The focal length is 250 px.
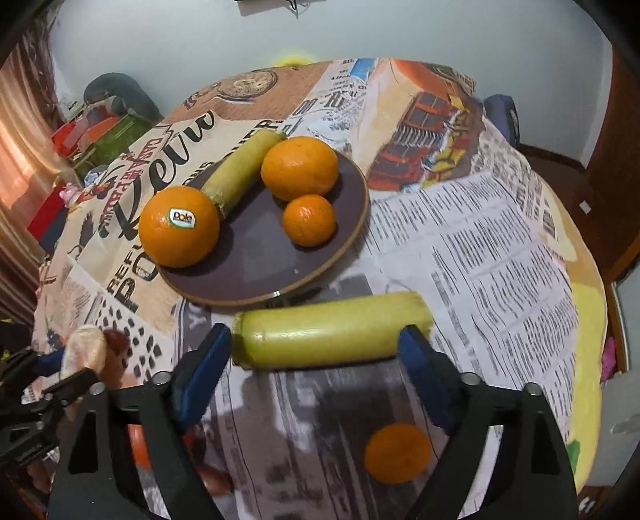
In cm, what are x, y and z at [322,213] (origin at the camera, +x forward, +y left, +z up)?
(16.3, -0.6, 3.4)

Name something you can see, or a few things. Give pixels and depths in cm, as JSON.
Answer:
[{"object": "small mandarin", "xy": [397, 452], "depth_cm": 8.5}, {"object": "large orange", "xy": [180, 225], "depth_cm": 15.1}, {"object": "purple plate", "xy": [256, 263], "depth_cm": 18.2}]

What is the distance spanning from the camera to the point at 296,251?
0.181 metres

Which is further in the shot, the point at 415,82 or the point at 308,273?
the point at 415,82

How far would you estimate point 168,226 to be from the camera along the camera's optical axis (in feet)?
0.485

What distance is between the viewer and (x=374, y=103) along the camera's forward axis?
0.295m

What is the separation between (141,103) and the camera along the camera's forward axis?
0.960m

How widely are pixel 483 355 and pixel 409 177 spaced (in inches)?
6.51

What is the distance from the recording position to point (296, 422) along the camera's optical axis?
0.119 m

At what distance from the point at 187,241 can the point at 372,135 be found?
0.748 feet

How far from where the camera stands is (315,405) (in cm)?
12.4

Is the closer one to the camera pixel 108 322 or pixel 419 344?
pixel 419 344

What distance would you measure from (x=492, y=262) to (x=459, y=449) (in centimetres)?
15.4

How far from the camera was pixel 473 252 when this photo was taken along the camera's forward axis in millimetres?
158

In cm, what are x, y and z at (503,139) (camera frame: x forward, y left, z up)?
(25.5, -28.9, 19.0)

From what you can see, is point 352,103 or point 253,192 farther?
point 352,103

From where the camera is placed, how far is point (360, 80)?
1.121 ft

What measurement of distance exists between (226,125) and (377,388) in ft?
1.384
